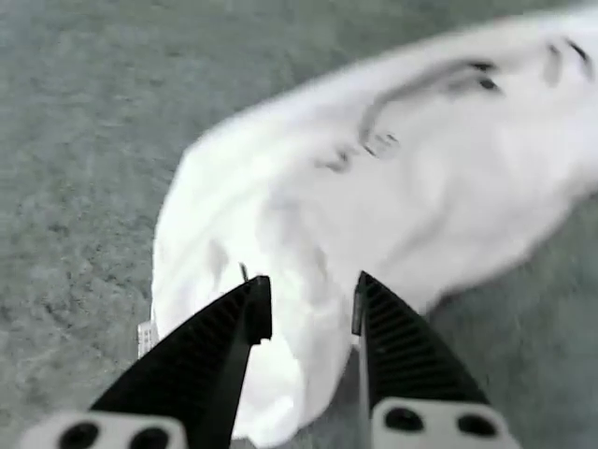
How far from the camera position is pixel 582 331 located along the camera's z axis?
20.9 cm

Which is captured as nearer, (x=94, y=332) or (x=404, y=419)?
(x=404, y=419)

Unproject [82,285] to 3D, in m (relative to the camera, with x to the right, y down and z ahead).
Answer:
(-0.098, 0.032, 0.205)

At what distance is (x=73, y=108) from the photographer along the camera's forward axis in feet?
0.652

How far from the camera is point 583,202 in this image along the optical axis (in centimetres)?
20.5

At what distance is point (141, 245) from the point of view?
0.204 meters

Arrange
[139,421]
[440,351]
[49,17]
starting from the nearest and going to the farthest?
1. [139,421]
2. [440,351]
3. [49,17]

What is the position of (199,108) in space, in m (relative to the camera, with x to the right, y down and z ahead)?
(-0.041, -0.051, 0.199)

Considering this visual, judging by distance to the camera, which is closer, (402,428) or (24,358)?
(402,428)

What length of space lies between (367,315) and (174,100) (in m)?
0.141

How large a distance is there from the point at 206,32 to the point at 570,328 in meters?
0.225

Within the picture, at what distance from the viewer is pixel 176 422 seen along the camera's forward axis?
0.074 meters

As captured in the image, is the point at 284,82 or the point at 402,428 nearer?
the point at 402,428

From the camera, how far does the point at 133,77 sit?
0.648 ft

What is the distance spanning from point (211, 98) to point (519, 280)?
0.562 ft

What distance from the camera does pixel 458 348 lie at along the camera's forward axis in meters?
0.208

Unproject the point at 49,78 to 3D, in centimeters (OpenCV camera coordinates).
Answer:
(-11.0, -6.5, 19.7)

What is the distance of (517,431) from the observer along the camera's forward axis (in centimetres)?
21.1

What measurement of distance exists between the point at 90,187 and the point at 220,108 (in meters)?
0.072

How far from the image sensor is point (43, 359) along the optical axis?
20.6 centimetres

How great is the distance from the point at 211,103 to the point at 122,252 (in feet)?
0.270

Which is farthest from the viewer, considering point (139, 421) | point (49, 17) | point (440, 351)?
point (49, 17)

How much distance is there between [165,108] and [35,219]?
0.081 m
